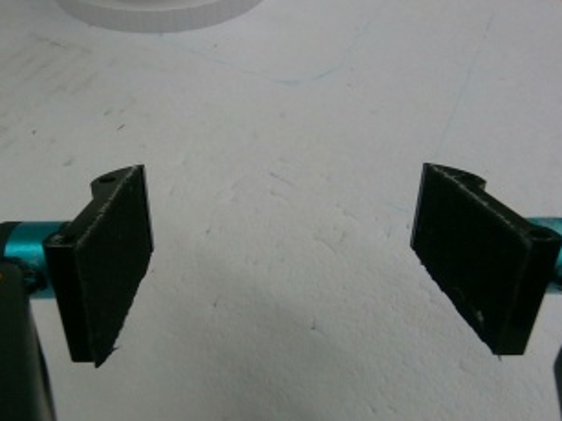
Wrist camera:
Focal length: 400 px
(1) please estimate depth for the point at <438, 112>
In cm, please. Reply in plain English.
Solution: The point at <438, 112> lies at roughly 22.6 cm from the camera.
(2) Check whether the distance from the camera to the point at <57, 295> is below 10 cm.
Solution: yep
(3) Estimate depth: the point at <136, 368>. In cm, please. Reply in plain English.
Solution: The point at <136, 368> is at a depth of 13.3 cm.
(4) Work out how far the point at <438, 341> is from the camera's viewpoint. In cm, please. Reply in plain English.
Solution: From the lens, the point at <438, 341> is about 14.9 cm away.
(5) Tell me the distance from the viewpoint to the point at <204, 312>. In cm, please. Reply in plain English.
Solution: From the lens, the point at <204, 312> is about 14.8 cm away.
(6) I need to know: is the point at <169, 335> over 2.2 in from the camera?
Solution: yep
